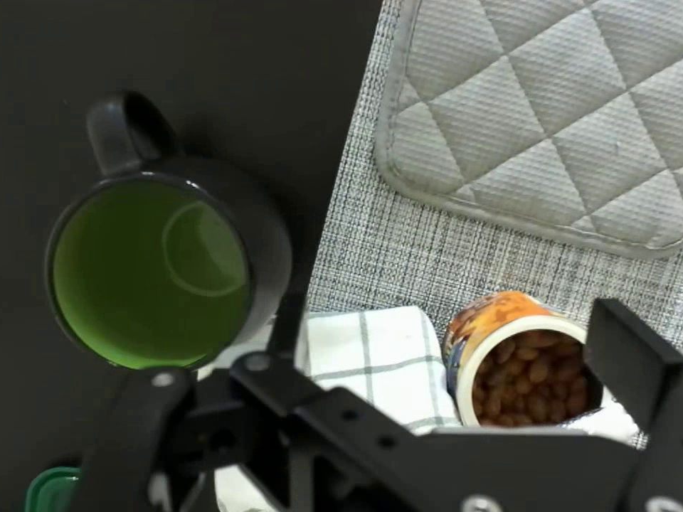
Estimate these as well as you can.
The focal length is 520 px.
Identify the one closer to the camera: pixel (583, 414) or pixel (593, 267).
Pixel (583, 414).
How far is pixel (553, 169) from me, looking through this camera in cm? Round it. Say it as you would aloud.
Thirty centimetres.
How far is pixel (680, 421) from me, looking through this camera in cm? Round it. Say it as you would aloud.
Nine centimetres.
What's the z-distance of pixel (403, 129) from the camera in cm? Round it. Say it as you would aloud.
Thirty centimetres.
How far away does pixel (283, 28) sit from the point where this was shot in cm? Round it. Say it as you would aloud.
Thirty centimetres.
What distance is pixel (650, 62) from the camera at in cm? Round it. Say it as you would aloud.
Thirty centimetres.
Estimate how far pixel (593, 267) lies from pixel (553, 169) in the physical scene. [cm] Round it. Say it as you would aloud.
Seven centimetres.
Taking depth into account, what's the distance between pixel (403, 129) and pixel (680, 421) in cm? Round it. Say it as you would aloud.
Twenty-four centimetres.
